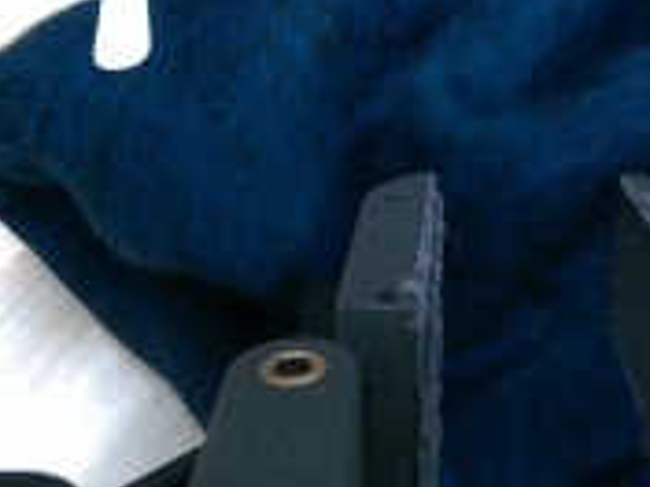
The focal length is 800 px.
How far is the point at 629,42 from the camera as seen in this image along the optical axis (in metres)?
0.16

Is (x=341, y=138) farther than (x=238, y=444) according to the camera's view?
Yes

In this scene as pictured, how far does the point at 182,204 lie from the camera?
0.458 feet

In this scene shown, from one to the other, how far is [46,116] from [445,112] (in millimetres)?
70

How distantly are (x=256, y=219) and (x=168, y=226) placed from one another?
0.01m

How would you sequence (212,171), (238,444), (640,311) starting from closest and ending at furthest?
(238,444), (640,311), (212,171)

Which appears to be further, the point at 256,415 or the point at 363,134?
the point at 363,134

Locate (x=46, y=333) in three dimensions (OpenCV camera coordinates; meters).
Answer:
(-0.059, 0.019, 0.185)

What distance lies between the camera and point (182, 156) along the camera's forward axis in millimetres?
140

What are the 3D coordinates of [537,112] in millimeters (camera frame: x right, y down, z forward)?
(37, -23, 135)

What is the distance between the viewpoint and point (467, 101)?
144 millimetres

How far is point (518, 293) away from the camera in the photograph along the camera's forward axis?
13.7 cm

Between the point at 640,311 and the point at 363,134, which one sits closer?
the point at 640,311

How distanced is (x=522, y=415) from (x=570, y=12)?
0.258 ft

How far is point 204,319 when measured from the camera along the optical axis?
159 millimetres

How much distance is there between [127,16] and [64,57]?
0.01 meters

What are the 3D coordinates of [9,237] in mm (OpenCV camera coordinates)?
(-70, -2, 195)

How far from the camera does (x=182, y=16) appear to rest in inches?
5.87

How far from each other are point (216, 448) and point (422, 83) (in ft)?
0.32

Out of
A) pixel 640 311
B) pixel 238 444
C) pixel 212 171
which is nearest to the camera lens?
pixel 238 444

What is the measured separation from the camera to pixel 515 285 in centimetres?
13.7

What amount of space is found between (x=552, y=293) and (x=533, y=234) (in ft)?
0.06

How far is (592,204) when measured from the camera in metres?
0.13
